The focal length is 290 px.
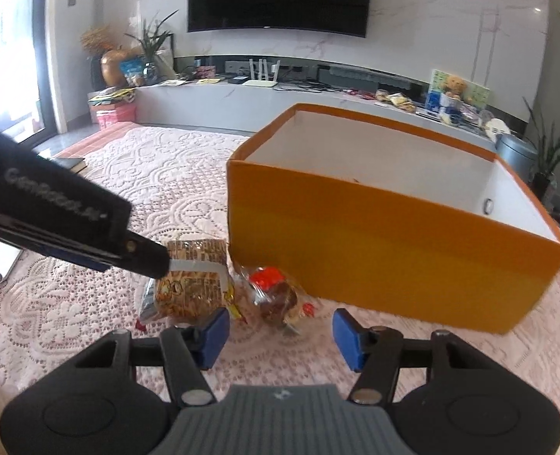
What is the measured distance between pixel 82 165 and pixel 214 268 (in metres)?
0.427

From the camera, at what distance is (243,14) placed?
1.482m

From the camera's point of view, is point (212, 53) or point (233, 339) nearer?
point (233, 339)

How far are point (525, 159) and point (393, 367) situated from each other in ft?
5.315

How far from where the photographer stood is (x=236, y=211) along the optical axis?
22.3 centimetres

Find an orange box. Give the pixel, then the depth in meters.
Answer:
(384, 248), 0.202 meters

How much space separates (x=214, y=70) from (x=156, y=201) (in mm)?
1920

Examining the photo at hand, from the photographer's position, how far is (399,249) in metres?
0.198

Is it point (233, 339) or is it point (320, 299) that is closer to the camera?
point (233, 339)

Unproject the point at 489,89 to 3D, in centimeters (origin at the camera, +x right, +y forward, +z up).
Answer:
(129.2, 130.3, 88.2)

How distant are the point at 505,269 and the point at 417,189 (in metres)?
0.215

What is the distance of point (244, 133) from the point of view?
176.6 centimetres

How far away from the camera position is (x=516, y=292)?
0.600ft

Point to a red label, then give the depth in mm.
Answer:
[267,278], 211 mm

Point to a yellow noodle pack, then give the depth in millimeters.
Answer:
(194, 283), 208 millimeters

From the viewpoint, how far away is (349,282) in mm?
232

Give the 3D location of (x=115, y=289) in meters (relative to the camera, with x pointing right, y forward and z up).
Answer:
(-0.158, 0.243, -0.057)

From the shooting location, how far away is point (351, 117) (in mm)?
350

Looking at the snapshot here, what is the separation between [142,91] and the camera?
1.832 meters

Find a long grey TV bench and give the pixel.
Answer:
[287,101]

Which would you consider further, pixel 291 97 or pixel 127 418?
pixel 291 97
